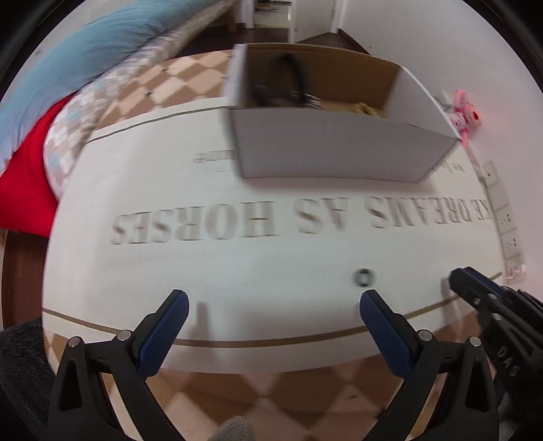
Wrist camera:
Compare pixel x=403, y=121 with pixel x=265, y=312: which one is closer to the camera? Answer in a sentence. Answer: In the depth comparison of pixel x=403, y=121 and pixel x=265, y=312, the closer one is pixel x=265, y=312.
Compare pixel x=168, y=308 with pixel x=407, y=318: which one is closer to the camera? Answer in a sentence. Answer: In the depth comparison of pixel x=168, y=308 and pixel x=407, y=318, the closer one is pixel x=168, y=308.
Compare pixel x=258, y=133 with pixel x=268, y=88: which one is closer to the camera? Answer in a sentence. Answer: In the depth comparison of pixel x=258, y=133 and pixel x=268, y=88, the closer one is pixel x=258, y=133.
